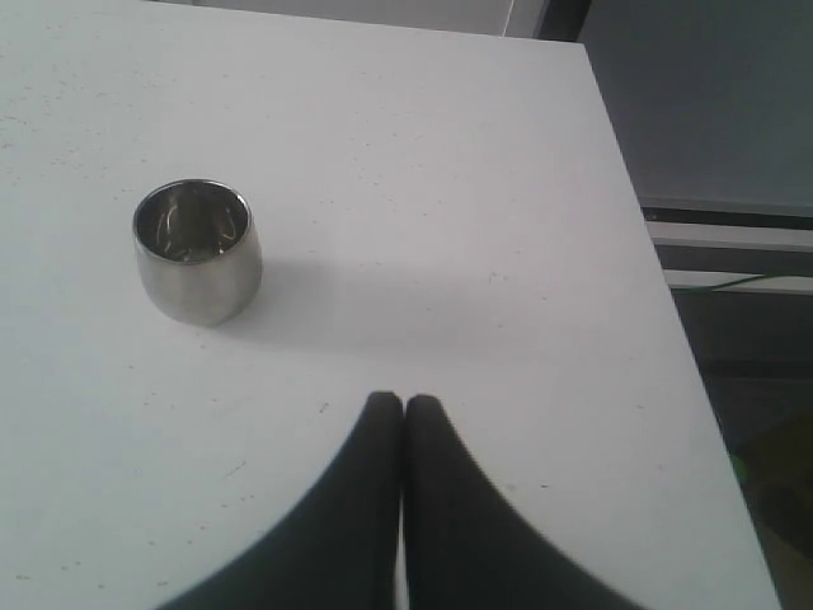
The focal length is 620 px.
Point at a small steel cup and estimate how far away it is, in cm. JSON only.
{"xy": [219, 263], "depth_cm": 36.4}
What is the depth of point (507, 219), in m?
0.508
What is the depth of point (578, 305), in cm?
46.3
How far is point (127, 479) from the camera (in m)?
0.355
